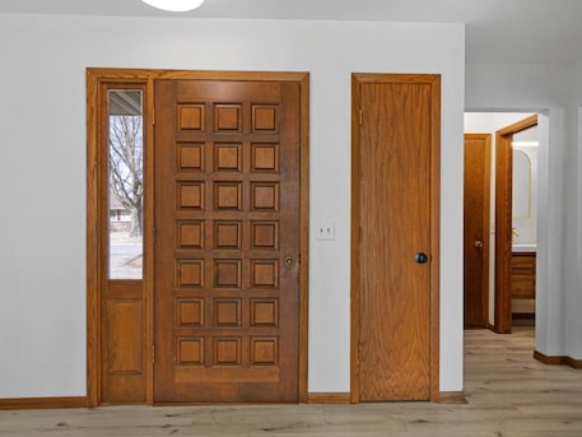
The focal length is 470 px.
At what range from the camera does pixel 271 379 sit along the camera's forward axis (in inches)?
115

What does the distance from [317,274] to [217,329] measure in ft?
2.36

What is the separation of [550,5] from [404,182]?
1300 mm

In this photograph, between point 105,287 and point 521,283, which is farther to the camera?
point 521,283

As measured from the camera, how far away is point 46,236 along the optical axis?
287cm

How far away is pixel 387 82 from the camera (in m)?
2.93

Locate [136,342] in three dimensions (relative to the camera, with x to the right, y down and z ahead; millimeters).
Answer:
(-966, 775, 2935)

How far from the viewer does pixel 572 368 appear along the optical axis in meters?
3.73

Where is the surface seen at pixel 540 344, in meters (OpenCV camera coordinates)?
(2.12, 1.07, 3.95)

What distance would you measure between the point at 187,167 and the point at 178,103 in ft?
1.31

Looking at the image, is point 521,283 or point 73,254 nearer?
point 73,254

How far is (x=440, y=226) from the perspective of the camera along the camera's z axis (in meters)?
2.95

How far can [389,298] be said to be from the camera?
296 centimetres

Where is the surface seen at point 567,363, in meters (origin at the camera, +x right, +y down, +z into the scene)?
(2.27, 1.19, 3.82)

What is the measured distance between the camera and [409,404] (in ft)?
9.58

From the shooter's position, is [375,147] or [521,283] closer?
[375,147]

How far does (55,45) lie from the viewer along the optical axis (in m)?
2.86

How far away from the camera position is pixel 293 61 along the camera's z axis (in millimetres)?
2904

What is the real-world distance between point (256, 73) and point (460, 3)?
1247mm

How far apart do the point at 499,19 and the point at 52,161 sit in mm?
2888

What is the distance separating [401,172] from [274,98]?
0.93 meters
